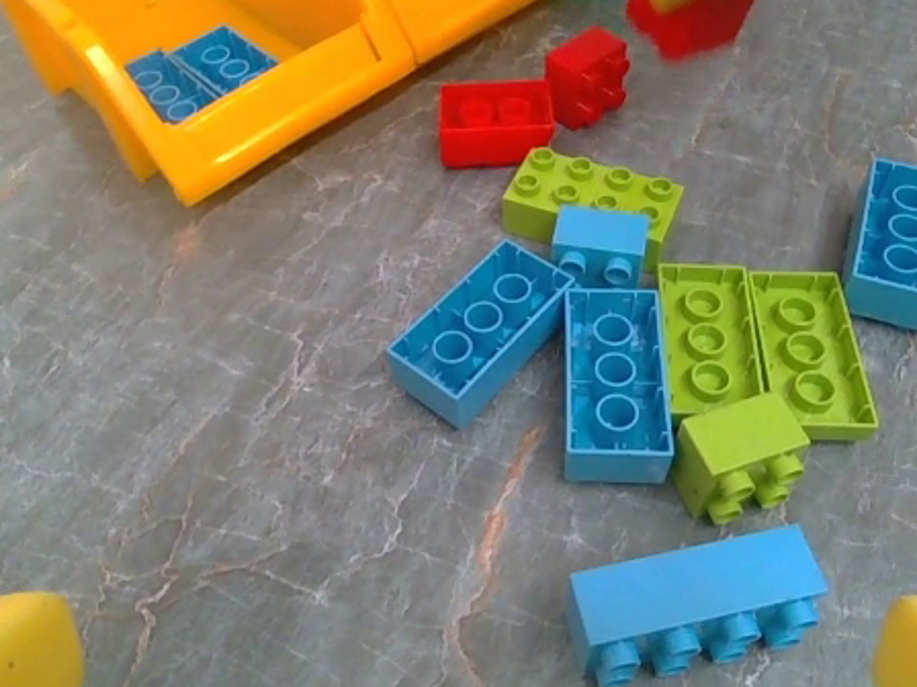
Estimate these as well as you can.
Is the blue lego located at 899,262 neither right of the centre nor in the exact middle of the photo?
no
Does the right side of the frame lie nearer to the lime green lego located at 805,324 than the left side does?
yes
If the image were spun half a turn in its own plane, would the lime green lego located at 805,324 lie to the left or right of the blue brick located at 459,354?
left
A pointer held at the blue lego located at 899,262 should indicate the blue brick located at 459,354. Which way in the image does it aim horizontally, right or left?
left
